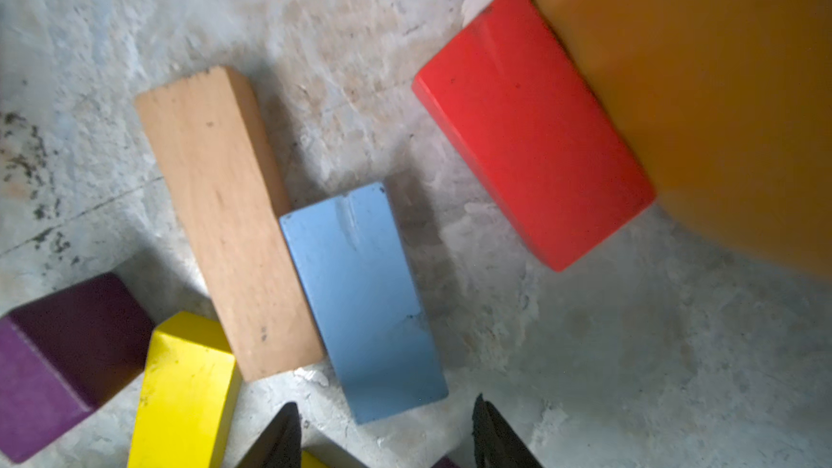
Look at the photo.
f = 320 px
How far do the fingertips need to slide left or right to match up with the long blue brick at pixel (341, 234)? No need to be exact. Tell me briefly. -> Approximately 1cm left.
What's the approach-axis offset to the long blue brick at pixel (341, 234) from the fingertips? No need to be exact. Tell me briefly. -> About 1cm.
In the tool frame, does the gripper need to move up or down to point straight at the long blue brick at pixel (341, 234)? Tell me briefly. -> Shift up.
